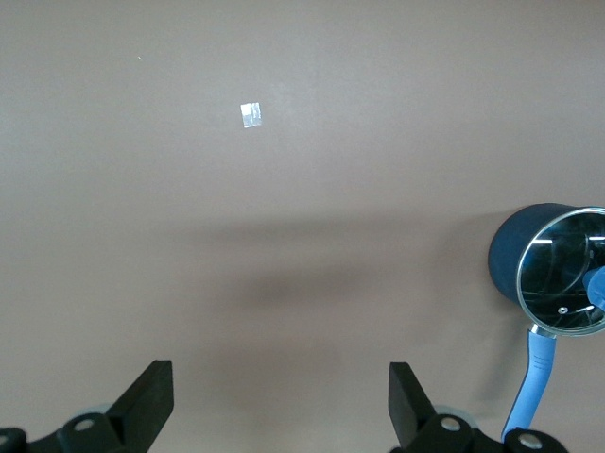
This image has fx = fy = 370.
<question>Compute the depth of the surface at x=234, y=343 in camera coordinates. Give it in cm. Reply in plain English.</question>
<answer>I'd say 56.2cm.</answer>
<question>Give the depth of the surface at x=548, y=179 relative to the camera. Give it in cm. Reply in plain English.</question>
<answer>About 51.9cm.</answer>
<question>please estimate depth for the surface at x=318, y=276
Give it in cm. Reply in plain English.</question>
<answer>That's 54.2cm.</answer>
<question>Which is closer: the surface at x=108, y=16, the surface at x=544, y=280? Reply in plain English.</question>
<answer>The surface at x=108, y=16, by the look of it.</answer>
